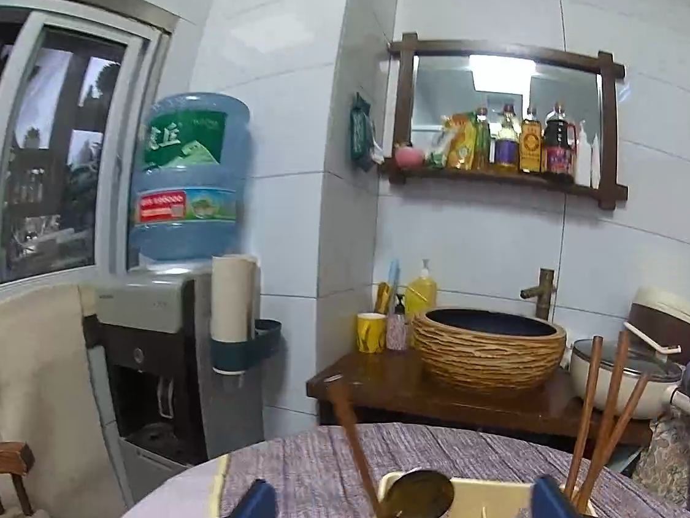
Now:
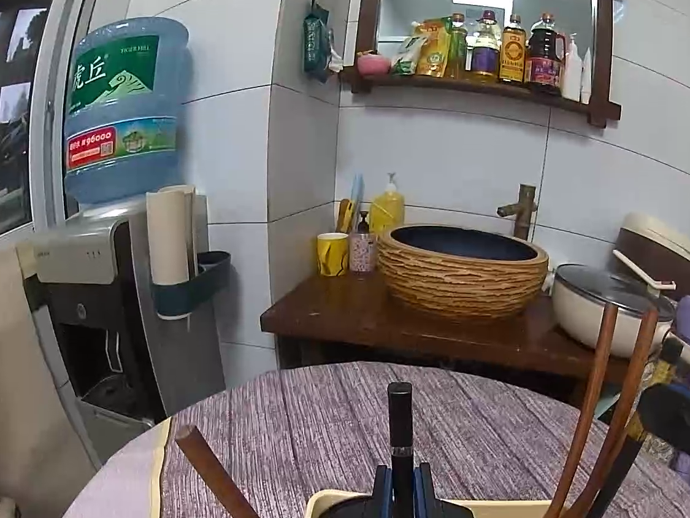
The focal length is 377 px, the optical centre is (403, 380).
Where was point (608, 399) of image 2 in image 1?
[624, 459]
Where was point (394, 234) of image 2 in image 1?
[428, 314]
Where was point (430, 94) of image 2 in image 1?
[458, 184]
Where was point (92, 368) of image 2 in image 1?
[138, 414]
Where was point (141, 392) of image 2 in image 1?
[187, 442]
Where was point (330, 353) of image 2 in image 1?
[369, 418]
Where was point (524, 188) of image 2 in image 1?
[543, 271]
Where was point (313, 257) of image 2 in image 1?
[353, 334]
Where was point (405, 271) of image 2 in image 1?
[439, 347]
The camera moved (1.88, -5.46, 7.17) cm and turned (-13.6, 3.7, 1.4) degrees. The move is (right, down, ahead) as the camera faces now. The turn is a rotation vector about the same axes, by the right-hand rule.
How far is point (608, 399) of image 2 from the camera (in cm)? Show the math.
Match in image 1: (624, 459)
Lens distortion: too large to triangulate
Depth ≈ 72.2 cm
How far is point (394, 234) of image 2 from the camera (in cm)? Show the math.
Match in image 1: (428, 314)
Lens distortion: too large to triangulate
Depth ≈ 84.2 cm
